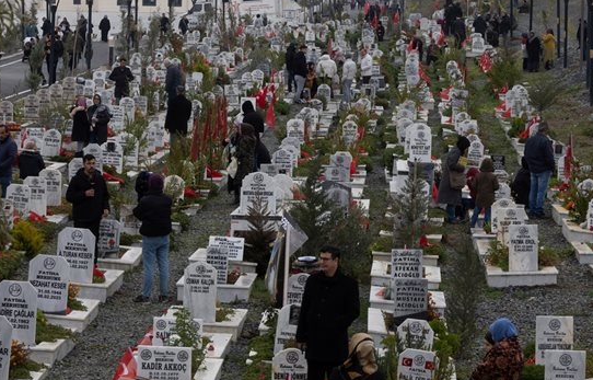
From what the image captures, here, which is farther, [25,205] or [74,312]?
[25,205]

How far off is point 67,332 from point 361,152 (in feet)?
49.6

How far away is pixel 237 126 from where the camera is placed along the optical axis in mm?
27652

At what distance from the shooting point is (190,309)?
61.0 ft

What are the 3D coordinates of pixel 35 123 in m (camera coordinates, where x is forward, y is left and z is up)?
(35.42, 5.08, 1.30)

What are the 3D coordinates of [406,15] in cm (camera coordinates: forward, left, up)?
(7157, -433, 686)

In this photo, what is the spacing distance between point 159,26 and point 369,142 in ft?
71.8

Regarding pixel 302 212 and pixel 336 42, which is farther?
pixel 336 42

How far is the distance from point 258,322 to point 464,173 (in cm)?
702

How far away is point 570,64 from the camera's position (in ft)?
174

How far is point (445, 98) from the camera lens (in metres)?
42.2

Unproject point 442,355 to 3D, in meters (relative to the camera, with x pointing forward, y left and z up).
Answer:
(15.56, -1.25, -1.42)

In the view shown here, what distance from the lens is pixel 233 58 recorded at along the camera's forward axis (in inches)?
2088

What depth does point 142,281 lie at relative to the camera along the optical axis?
70.1 ft

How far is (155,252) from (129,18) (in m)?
33.3

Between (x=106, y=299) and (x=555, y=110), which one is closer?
(x=106, y=299)

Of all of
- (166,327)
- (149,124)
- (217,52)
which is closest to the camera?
(166,327)

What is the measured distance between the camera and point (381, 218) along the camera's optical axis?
85.6ft

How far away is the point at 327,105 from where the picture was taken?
40975mm

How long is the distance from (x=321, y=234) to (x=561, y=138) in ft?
54.6

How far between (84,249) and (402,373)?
19.0ft

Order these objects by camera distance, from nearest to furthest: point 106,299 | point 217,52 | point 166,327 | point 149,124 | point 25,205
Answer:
1. point 166,327
2. point 106,299
3. point 25,205
4. point 149,124
5. point 217,52

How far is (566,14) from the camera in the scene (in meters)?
51.4
